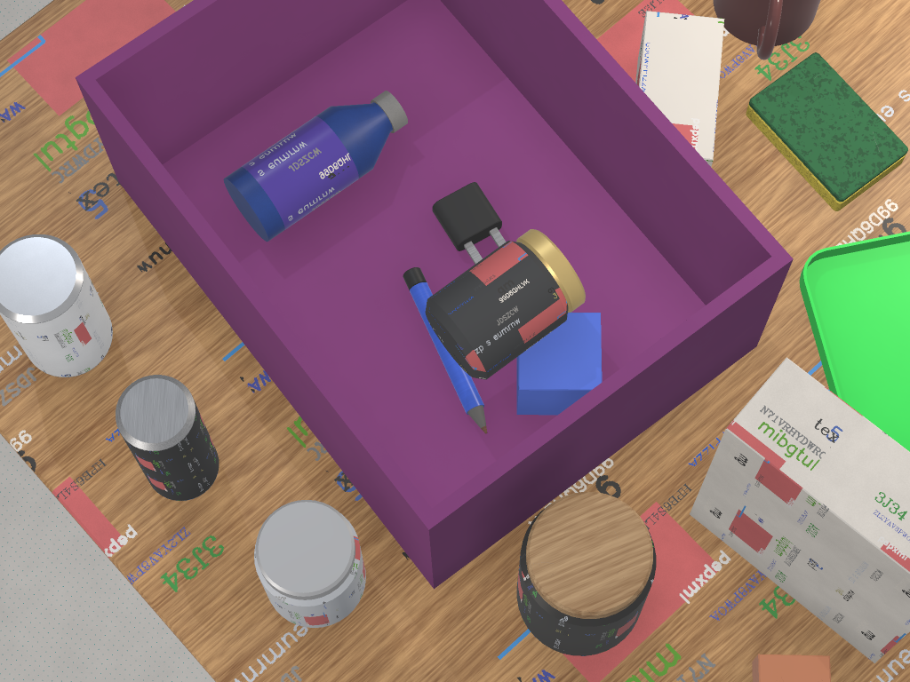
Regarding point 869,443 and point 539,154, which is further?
point 539,154

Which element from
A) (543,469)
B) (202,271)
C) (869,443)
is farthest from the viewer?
(202,271)

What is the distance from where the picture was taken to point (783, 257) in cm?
124.8

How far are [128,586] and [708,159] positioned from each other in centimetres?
116.8

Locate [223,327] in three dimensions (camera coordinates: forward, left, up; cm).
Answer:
(141.6, 17.2, 1.0)

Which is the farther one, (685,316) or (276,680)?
(685,316)

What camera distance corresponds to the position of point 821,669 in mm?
1294

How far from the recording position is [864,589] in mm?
1218

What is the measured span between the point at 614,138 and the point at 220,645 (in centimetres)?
45.5

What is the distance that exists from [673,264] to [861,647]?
31.3 cm

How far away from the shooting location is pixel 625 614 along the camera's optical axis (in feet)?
4.030

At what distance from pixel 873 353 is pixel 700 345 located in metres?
0.191

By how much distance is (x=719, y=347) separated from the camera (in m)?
1.321

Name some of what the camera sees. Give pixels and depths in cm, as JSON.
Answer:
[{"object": "sponge", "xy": [826, 131], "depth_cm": 144.0}]

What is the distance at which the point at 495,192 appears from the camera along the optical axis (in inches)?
57.02

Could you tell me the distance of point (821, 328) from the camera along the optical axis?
55.45 inches

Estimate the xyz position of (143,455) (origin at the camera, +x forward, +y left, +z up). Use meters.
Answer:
(1.264, 0.207, -0.077)

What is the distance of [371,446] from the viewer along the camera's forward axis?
1.206 m
